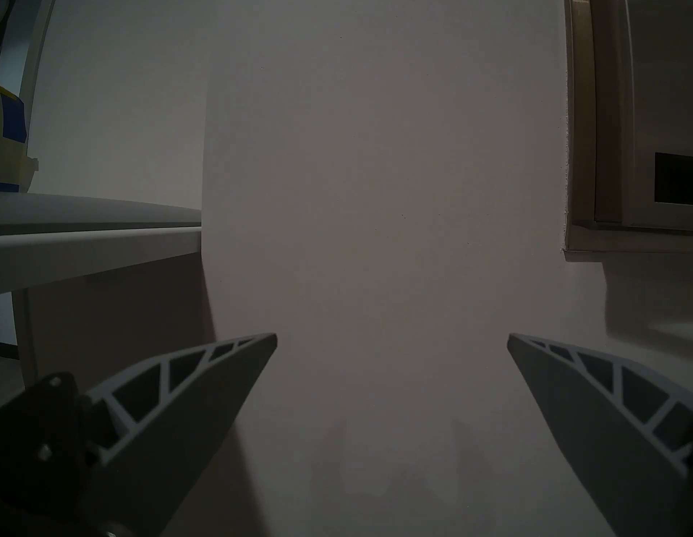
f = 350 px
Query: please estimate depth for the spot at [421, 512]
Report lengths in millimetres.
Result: 289
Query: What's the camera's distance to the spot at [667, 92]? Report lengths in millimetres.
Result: 194
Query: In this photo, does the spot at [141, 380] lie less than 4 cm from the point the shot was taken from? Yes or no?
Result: No.
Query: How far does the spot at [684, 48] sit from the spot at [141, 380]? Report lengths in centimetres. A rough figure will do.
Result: 37
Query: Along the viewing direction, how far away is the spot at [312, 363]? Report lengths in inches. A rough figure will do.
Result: 11
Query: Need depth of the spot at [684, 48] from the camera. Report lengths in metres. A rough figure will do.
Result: 0.19
